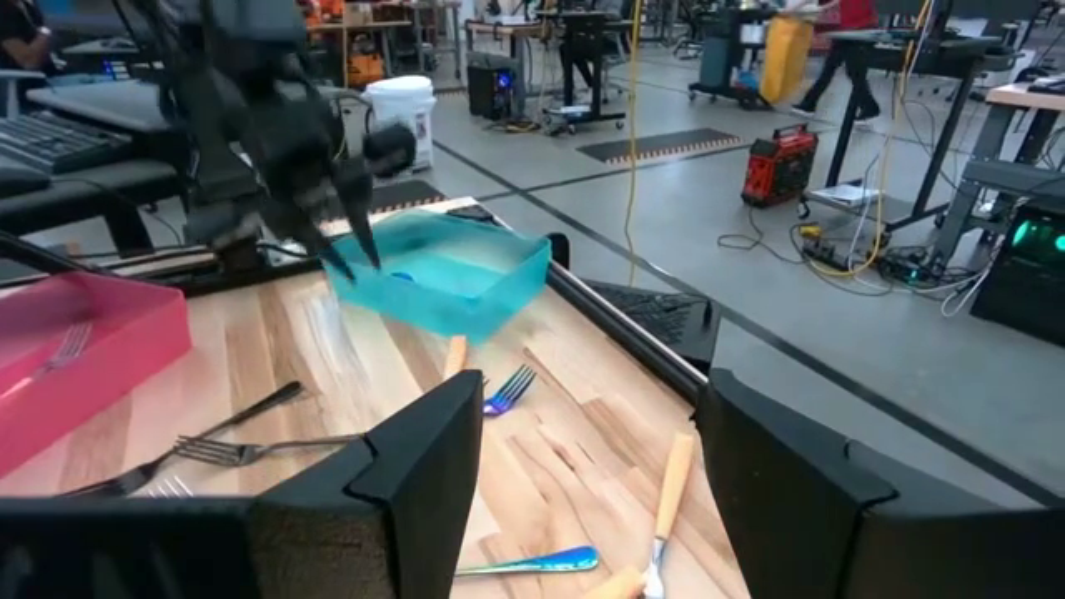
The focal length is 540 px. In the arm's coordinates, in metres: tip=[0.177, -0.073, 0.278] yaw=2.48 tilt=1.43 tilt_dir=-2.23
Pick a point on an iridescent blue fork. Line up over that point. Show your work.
Iridescent blue fork: at (501, 401)
Going straight down, the gripper lands: below the picture
Offset right in the picture ≈ -0.055 m
Offset up in the picture ≈ 0.341 m
Picture right, in the arm's axes = (cos(yaw), sin(yaw)) = (cos(2.48), sin(2.48)) = (-0.789, 0.614)
Picture up, in the arm's axes = (-sin(yaw), cos(yaw)) = (-0.614, -0.789)
Move = offset right × picture right + offset up × picture up = -0.055 × (-0.789, 0.614) + 0.341 × (-0.614, -0.789) = (-0.166, -0.303) m
New position = tip + move = (0.177, -0.073) + (-0.166, -0.303) = (0.011, -0.376) m
Distance to move = √((-0.166)² + (-0.303)²) = 0.345 m
Lined up before the move (within 0.02 m)? 0.345 ≥ 0.02, so no
